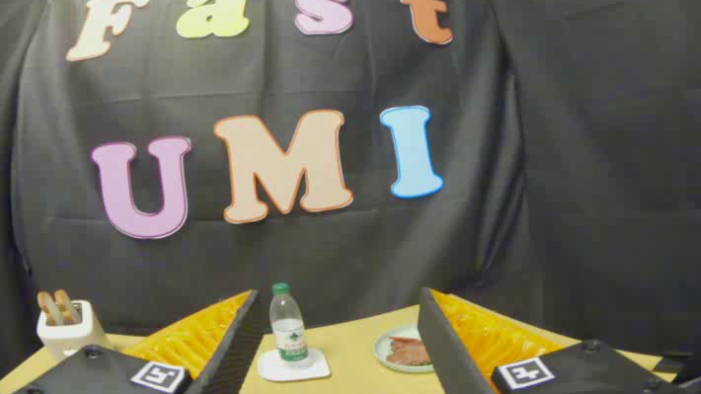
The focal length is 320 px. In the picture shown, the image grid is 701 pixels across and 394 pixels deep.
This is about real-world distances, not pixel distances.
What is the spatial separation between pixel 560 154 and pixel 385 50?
26.06 inches

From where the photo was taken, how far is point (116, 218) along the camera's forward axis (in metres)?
0.72

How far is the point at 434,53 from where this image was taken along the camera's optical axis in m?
0.97

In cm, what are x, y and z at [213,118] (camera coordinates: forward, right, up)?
(79.6, -37.1, 23.9)

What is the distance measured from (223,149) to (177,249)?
0.33 m

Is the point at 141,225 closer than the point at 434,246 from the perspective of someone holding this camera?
Yes

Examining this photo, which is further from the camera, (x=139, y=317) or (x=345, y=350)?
(x=139, y=317)

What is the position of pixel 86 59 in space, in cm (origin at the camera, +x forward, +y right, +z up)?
(66.3, -83.0, 46.2)

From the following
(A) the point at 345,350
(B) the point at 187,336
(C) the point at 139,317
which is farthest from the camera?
(C) the point at 139,317

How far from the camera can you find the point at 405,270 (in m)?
0.92

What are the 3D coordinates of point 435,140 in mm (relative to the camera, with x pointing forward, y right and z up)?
(954, 263, 194)

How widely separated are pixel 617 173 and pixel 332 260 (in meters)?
0.84

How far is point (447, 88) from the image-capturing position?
0.97 metres

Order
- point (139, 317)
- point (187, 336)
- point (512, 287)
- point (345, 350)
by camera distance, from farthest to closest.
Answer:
point (512, 287) → point (139, 317) → point (345, 350) → point (187, 336)

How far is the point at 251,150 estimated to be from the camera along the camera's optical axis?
2.711ft

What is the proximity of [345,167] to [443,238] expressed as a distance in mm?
374

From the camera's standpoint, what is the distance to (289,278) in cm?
84.9

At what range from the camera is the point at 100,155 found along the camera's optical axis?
0.70m

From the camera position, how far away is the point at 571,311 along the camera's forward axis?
0.77 m

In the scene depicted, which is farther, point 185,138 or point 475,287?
point 475,287

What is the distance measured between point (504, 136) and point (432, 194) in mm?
326

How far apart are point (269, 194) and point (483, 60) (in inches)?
33.78

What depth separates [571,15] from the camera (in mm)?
656
